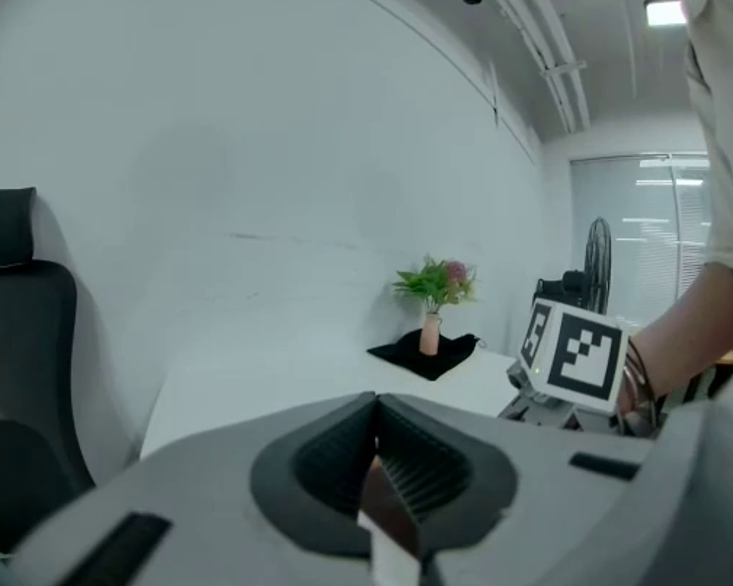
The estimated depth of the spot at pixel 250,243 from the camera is 46 centimeters.
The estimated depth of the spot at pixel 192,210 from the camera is 38 centimeters.
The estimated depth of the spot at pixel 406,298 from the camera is 76 centimeters.
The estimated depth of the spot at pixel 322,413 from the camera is 8 centimeters.
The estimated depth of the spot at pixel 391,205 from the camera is 67 centimeters.
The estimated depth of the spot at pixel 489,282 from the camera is 114 centimeters.
